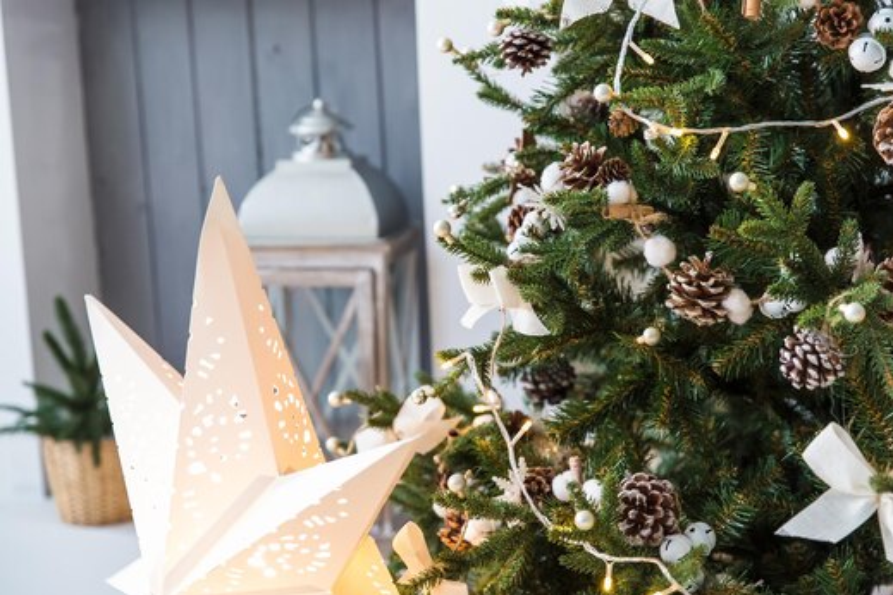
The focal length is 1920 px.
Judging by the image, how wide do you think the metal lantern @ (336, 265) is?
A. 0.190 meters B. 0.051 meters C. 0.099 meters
A
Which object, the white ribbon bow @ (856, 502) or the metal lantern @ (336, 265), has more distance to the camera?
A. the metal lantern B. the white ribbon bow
A
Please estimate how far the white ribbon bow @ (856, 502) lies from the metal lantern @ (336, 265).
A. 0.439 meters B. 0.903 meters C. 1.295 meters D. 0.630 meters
B
